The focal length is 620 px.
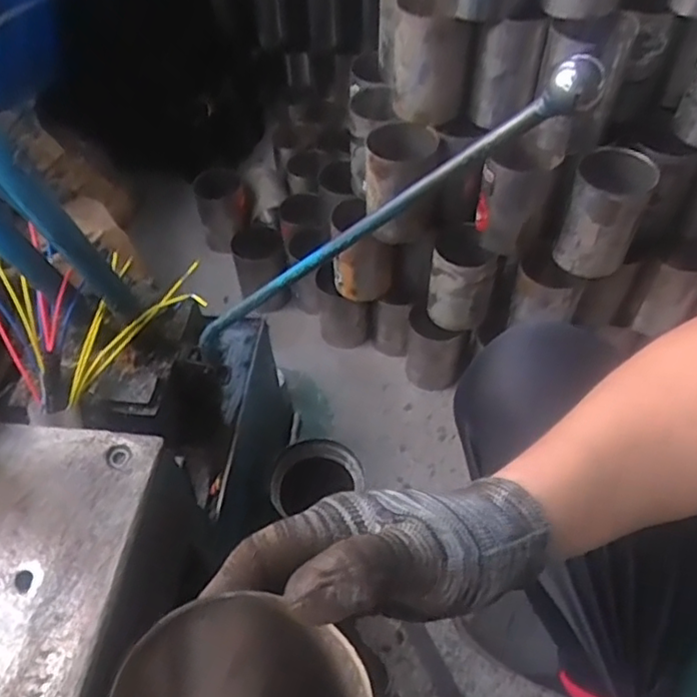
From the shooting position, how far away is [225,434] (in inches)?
28.15

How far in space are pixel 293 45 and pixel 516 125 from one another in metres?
1.235

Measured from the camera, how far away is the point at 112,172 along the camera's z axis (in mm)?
1295

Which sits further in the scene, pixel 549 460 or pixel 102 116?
pixel 102 116

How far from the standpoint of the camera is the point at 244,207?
3.859 ft

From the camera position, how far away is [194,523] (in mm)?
558

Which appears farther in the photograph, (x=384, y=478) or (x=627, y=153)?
(x=384, y=478)

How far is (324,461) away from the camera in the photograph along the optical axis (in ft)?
2.593

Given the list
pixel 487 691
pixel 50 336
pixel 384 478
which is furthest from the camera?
pixel 384 478

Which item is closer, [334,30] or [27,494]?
[27,494]

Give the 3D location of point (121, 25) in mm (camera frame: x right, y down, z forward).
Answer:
(-443, -628, 1252)

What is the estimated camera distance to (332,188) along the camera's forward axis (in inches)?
37.98

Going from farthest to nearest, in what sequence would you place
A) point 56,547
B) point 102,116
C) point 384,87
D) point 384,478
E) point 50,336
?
1. point 102,116
2. point 384,478
3. point 384,87
4. point 50,336
5. point 56,547

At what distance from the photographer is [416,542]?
10.00 inches

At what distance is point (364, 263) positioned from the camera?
0.921 meters

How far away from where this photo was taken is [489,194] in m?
0.793

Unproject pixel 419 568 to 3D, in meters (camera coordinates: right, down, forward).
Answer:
(0.029, 0.090, 0.248)

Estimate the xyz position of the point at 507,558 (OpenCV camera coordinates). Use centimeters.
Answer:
(7.3, 9.7, 28.0)

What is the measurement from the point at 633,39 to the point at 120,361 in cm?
63.4

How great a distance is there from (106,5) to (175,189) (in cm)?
35.0

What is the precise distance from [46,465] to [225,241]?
0.782 meters

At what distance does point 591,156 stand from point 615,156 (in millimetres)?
42

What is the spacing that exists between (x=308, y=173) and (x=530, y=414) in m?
0.874
